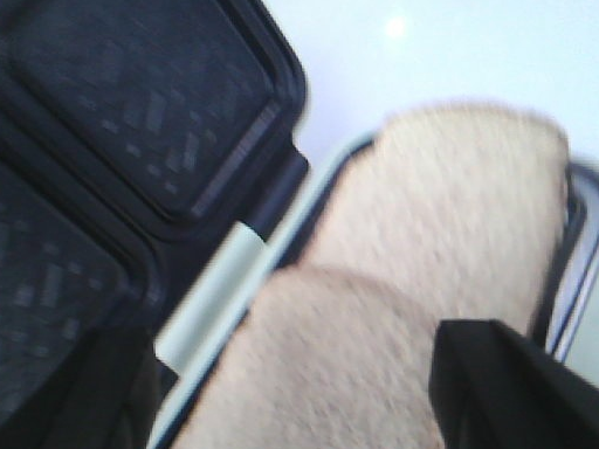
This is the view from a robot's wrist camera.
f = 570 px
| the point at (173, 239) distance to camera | 26.9 cm |
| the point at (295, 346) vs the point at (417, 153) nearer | The point at (295, 346) |
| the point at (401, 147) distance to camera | 28.2 cm |
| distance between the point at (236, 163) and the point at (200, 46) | 5.8 cm |
